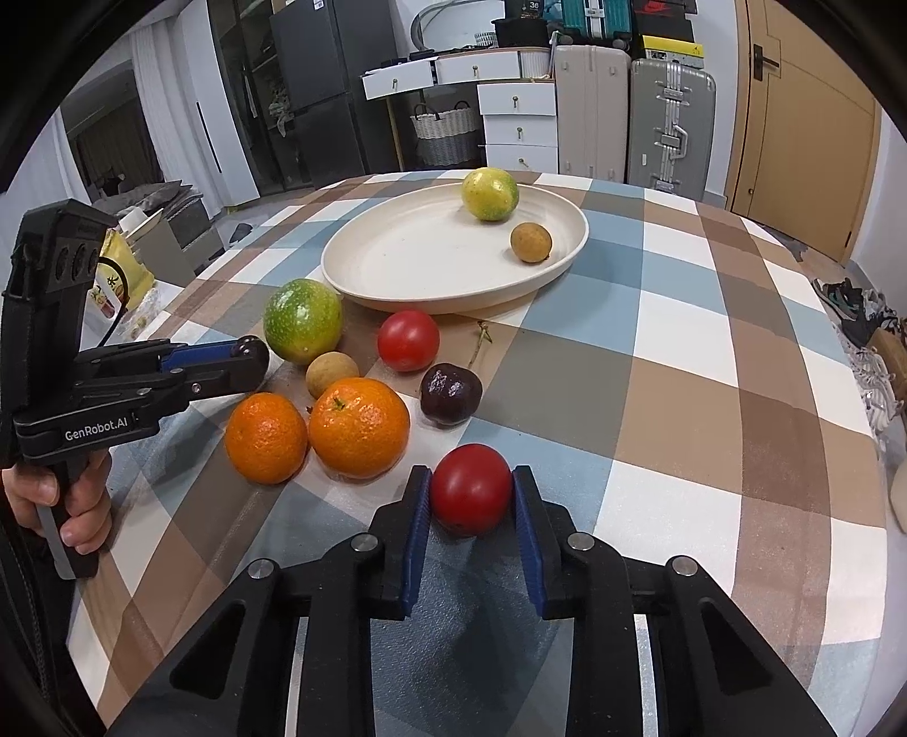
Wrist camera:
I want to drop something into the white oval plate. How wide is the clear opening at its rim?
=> 7.3 inches
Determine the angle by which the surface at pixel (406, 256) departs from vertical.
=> 89°
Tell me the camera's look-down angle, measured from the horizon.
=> 47°
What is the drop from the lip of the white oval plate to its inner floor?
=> 1.0 inches
